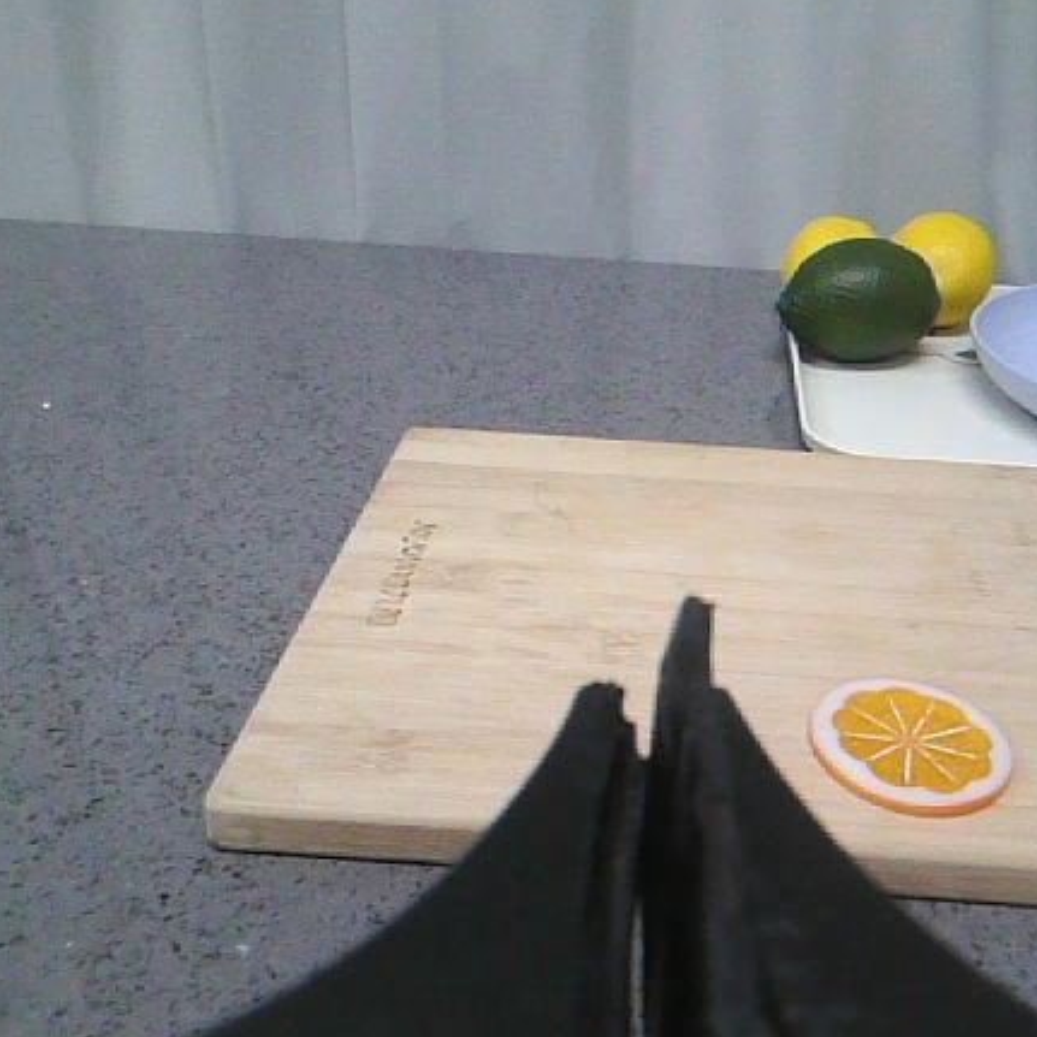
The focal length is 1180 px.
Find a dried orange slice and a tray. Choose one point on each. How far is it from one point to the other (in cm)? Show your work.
Dried orange slice: pixel (901, 742), depth ≈ 34.7 cm
Tray: pixel (929, 405), depth ≈ 61.6 cm
Gap in the image plane ≈ 13.9 cm
Depth gap = 61.6 - 34.7 = 26.9 cm
Straight-line distance = √(gap in the image plane² + depth gap²) = √(13.9² + 26.9²) = 30.3 cm
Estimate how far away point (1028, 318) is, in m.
0.68
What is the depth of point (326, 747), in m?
0.34
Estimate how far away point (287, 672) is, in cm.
36.6
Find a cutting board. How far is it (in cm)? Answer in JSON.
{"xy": [516, 569], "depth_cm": 42.5}
